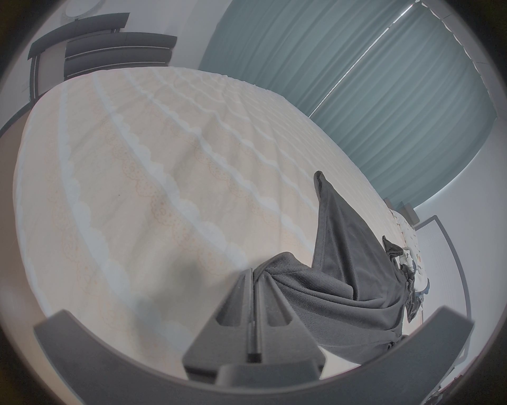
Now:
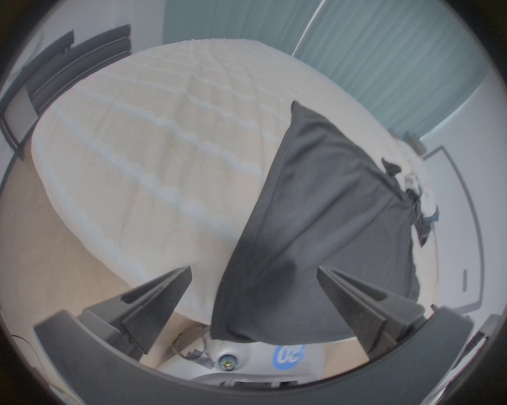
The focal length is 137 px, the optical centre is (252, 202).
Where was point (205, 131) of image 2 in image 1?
[209, 205]
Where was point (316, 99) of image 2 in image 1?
[331, 170]
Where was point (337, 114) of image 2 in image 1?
[348, 189]
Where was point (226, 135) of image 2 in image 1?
[237, 217]
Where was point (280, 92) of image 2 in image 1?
[301, 160]
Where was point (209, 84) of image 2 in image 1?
[230, 133]
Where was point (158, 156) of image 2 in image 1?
[133, 233]
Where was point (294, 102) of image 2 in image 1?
[315, 176]
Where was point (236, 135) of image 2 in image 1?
[249, 219]
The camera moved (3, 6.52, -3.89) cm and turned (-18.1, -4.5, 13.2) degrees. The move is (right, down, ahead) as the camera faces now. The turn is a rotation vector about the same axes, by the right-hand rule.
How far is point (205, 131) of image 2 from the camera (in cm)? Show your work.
Same point in image 1: (209, 205)
Lens distortion: too large to triangulate
Depth: about 16.5 cm
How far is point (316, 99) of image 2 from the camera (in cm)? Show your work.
Same point in image 1: (331, 170)
Lens distortion: too large to triangulate
Depth: about 35.7 cm
